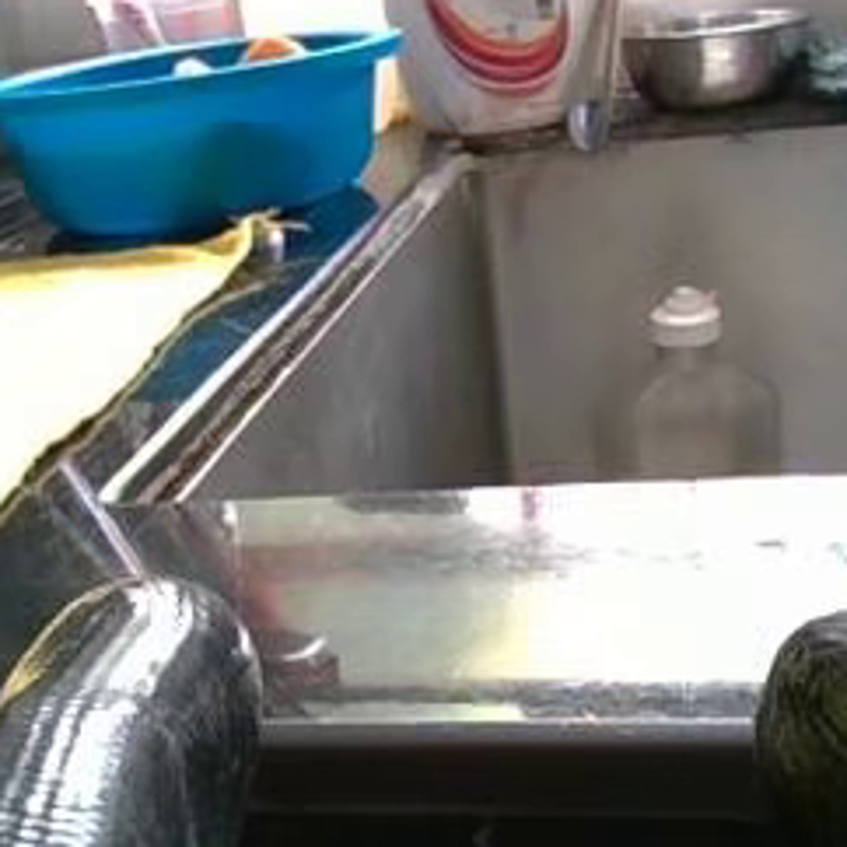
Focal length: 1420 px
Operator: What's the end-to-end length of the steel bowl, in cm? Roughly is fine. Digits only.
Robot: 8
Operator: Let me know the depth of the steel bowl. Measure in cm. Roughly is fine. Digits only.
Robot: 63
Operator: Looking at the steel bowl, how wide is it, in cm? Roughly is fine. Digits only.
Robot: 4
